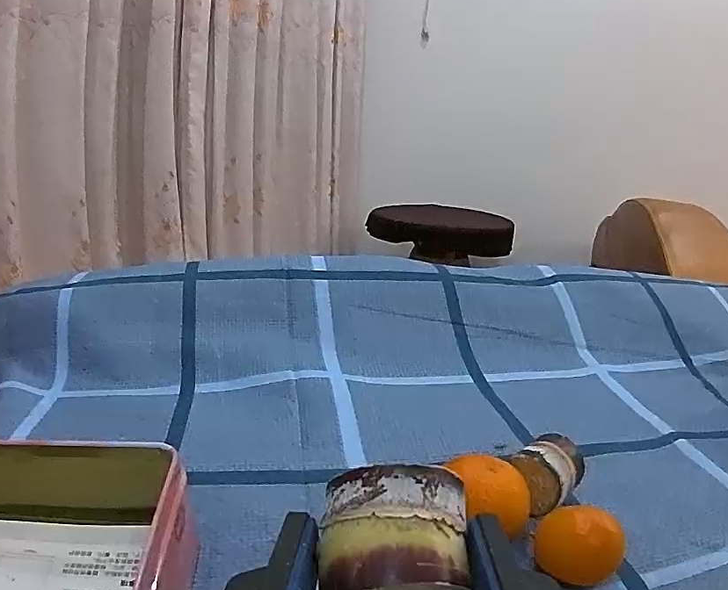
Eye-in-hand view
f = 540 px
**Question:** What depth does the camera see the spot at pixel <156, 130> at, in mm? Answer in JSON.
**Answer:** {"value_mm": 1317}

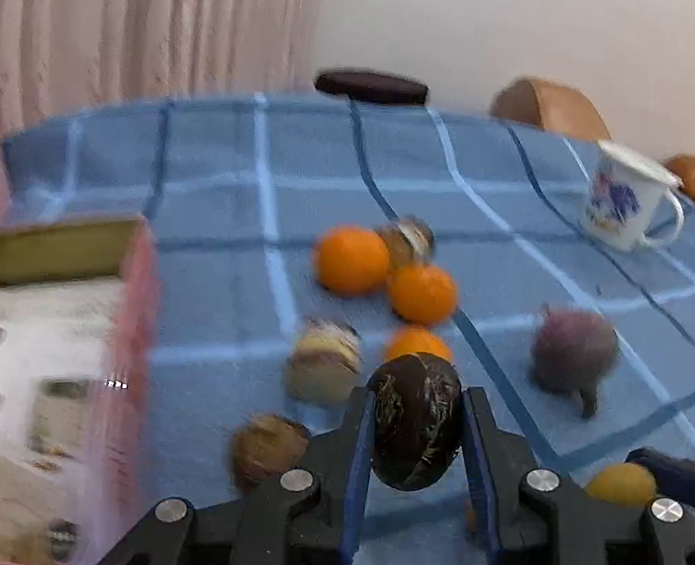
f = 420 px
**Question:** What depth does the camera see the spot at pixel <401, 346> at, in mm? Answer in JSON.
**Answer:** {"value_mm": 190}

